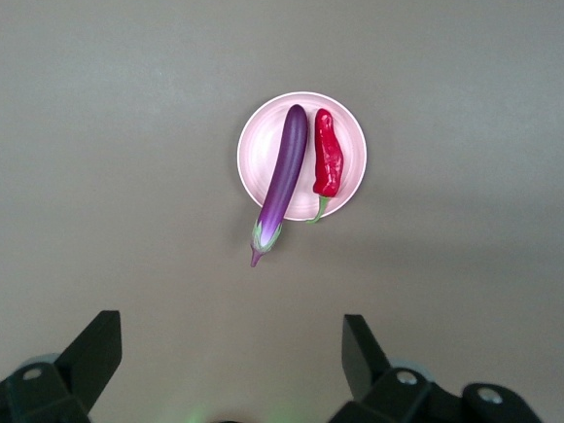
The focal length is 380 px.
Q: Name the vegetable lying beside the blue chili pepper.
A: The chili is red; an eggplant lies beside it.
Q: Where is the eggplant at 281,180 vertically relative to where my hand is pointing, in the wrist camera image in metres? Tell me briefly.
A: 0.048 metres up relative to the gripper axis.
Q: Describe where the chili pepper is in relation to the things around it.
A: The chili pepper is on the plate, to the right of the eggplant.
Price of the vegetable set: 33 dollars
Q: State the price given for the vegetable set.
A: The vegetable set is priced at 33 dollars.
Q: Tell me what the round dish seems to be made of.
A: It looks like smooth plastic or glazed ceramic.
